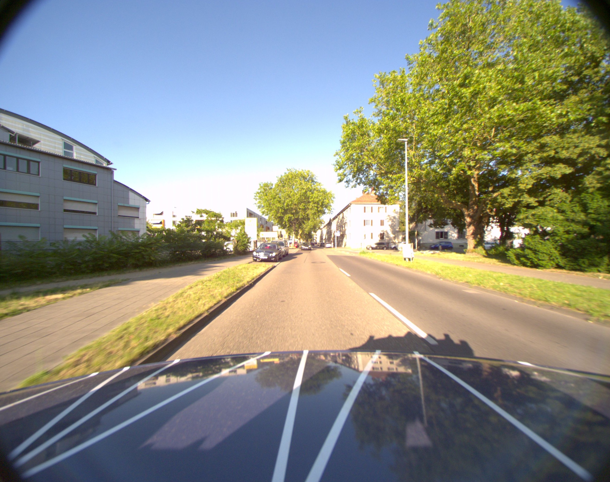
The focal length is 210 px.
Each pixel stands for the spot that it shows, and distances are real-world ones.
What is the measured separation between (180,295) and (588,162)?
17826 mm

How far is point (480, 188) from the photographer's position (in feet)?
64.6

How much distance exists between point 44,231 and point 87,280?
22320 millimetres

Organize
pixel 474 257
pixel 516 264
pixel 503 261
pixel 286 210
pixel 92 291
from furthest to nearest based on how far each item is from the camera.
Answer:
pixel 286 210 → pixel 474 257 → pixel 503 261 → pixel 516 264 → pixel 92 291

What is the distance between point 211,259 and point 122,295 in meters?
10.2

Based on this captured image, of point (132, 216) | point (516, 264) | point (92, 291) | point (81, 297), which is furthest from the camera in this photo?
point (132, 216)

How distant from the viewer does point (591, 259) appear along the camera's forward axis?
30.8 ft

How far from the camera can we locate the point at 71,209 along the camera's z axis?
76.8ft

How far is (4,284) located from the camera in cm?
721

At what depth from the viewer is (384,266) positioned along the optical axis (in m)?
14.1

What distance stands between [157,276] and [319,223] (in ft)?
218

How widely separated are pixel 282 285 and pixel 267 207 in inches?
1361

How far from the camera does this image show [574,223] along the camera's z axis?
33.1 ft

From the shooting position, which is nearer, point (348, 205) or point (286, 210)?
point (286, 210)

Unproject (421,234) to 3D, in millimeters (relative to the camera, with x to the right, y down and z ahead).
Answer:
(23397, -1682, 43492)

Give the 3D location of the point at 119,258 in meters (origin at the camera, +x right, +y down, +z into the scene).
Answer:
(-8.94, 0.70, 10.28)

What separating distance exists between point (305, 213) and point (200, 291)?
40.3 meters

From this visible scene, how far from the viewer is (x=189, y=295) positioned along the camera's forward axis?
6.10 meters

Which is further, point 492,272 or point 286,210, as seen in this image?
point 286,210

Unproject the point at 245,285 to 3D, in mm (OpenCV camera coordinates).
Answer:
(-2152, 1494, 7599)

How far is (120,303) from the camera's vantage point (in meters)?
5.46

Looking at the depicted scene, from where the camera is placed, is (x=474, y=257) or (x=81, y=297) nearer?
(x=81, y=297)

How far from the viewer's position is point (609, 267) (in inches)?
365
